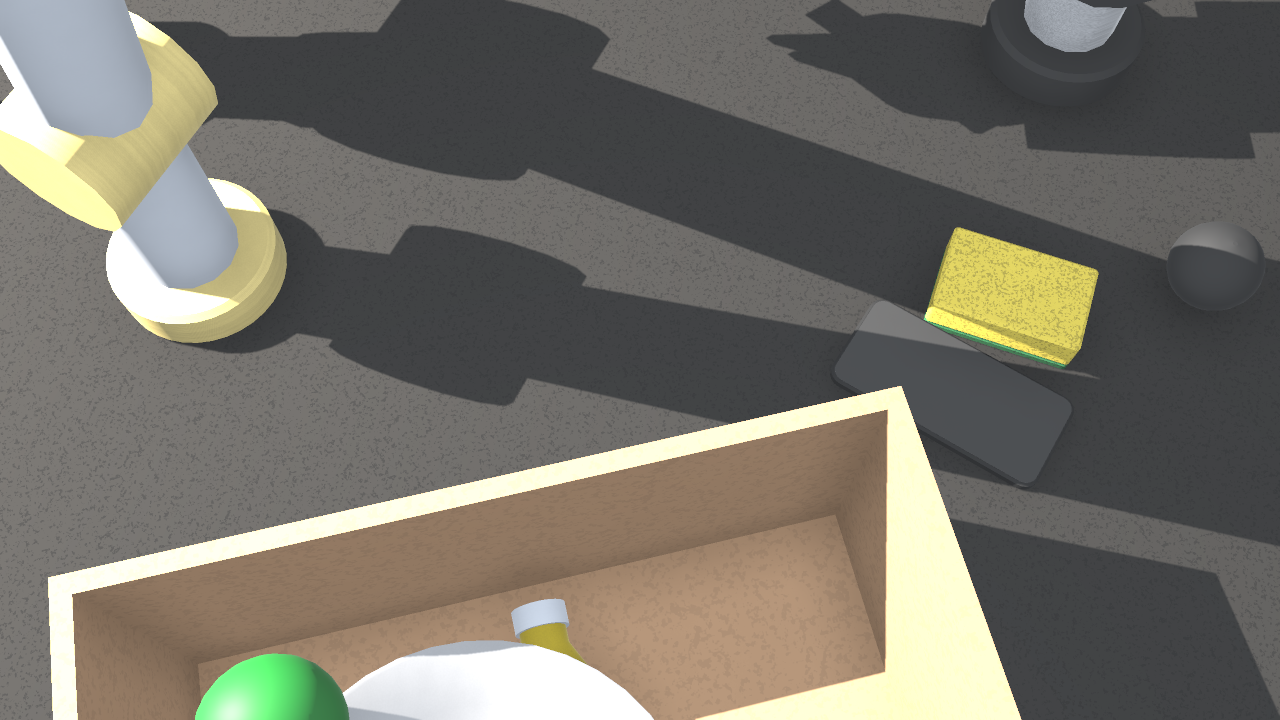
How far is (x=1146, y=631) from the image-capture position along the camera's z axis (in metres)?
0.69

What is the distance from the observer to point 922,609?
58.3 centimetres

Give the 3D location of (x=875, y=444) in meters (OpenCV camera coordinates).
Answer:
(0.118, 0.042, 0.602)

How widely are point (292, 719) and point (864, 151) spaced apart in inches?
21.09

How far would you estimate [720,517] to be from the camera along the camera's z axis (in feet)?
2.19

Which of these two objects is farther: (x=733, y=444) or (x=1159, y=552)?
(x=1159, y=552)

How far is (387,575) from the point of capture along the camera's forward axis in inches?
24.31

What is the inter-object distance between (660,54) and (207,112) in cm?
33.9

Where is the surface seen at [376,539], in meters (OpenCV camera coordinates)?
(-0.124, 0.084, 0.563)

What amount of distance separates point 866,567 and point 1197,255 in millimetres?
292

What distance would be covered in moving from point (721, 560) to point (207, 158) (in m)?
0.45

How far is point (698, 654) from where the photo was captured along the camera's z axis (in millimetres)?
686

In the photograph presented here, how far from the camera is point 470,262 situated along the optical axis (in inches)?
31.33

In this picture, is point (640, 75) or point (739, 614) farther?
point (640, 75)

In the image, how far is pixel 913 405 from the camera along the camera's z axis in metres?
0.74

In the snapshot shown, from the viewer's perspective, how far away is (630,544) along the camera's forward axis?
0.67 metres

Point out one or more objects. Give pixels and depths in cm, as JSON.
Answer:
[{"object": "phone", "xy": [956, 393], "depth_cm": 74.8}]

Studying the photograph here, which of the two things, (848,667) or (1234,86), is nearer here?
(848,667)
